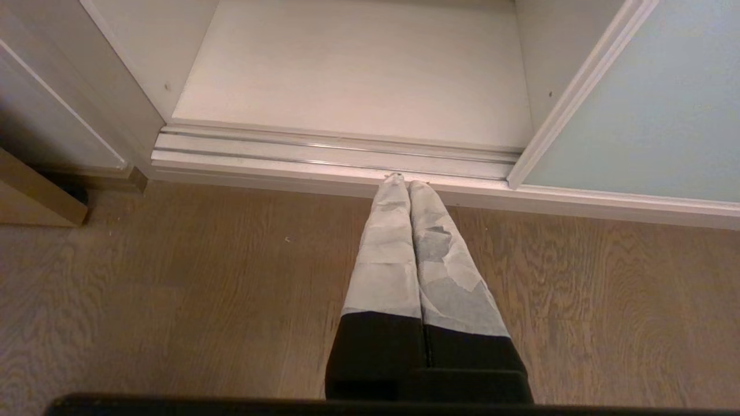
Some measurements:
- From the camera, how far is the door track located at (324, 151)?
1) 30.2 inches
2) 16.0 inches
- 1
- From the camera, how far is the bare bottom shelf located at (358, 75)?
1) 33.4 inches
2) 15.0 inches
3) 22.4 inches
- 1
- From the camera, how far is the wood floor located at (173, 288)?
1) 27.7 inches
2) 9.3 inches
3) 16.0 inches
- 1
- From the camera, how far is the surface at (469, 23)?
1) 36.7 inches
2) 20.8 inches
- 1
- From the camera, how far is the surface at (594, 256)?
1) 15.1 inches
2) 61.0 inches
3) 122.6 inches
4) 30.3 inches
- 4
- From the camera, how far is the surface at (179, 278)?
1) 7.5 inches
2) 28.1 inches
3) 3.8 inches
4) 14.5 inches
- 2
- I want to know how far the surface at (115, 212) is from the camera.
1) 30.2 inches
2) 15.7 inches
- 1
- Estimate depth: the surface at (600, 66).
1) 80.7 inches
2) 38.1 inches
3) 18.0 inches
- 3
